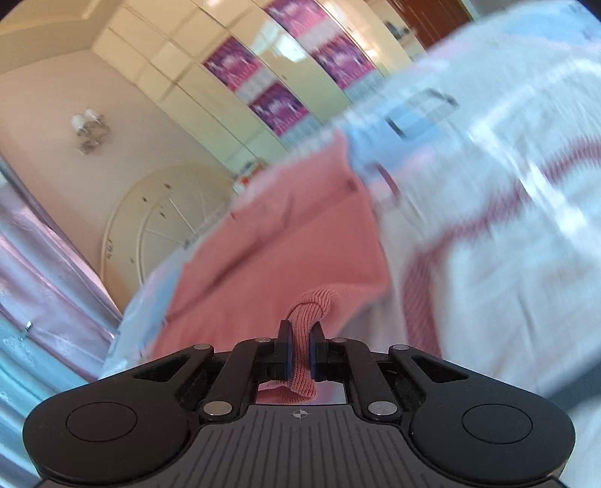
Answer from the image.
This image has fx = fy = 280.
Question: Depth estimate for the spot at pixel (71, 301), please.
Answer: I'd say 0.854 m.

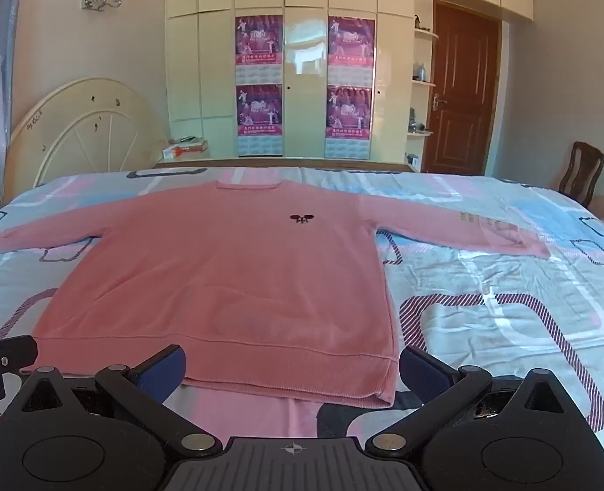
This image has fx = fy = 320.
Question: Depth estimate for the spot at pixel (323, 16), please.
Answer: I'd say 2.171 m.

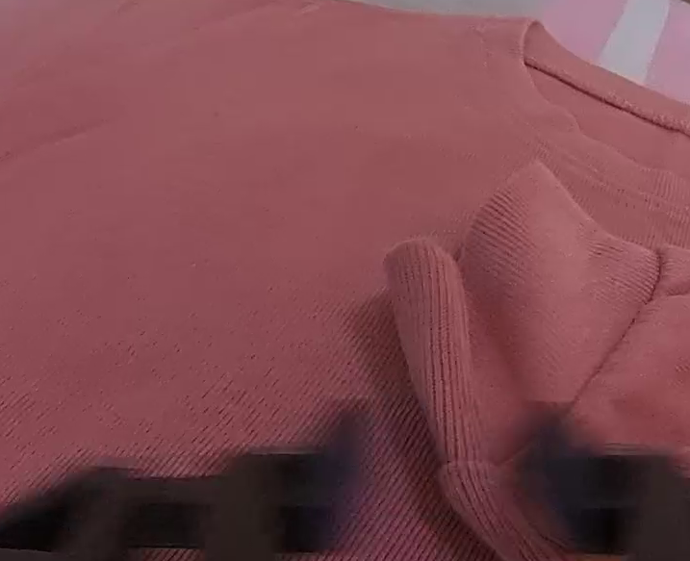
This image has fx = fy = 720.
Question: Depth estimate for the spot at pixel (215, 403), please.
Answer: I'd say 0.169 m.

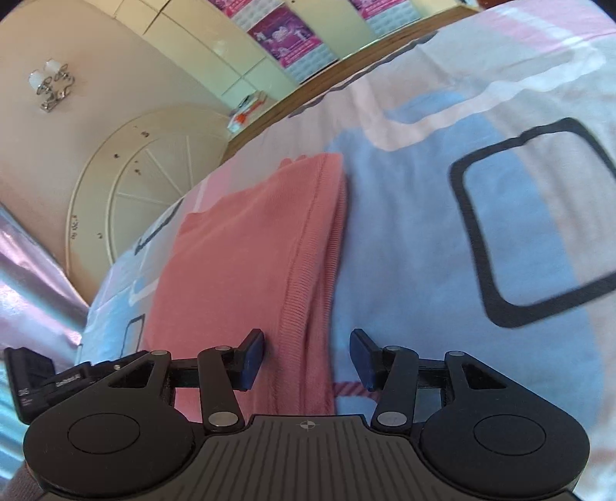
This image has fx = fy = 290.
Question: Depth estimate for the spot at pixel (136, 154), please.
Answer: I'd say 1.315 m.

